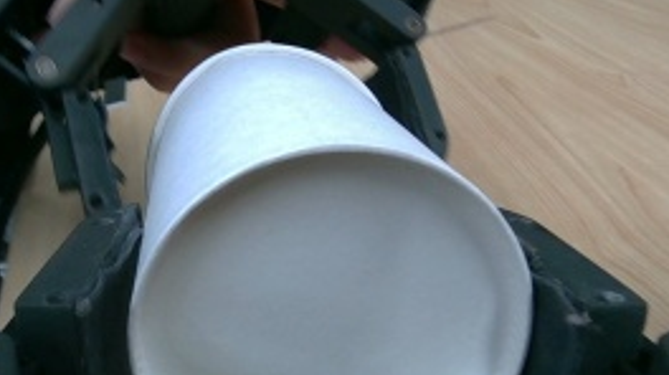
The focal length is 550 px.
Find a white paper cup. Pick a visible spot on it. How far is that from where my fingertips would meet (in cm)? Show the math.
Where the fingertips would meet: pixel (300, 247), depth: about 11.2 cm
White paper cup: pixel (330, 300), depth: about 7.5 cm
Forward = object depth - fingertip depth = 7.5 - 11.2 = -3.7 cm
Right of the fingertips: about 0.1 cm
Down from the fingertips: about 0.5 cm
Straight-line distance = sqrt(forward^2 + right^2 + down^2) = sqrt((-3.7)^2 + 0.1^2 + 0.5^2) = 3.7 cm
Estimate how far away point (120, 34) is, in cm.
15.7
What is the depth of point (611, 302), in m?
0.068
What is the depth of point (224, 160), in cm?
7.2
